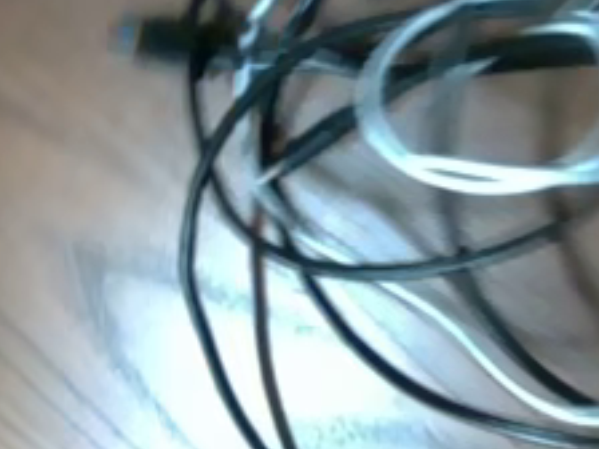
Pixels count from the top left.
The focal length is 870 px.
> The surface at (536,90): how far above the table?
0.0 cm
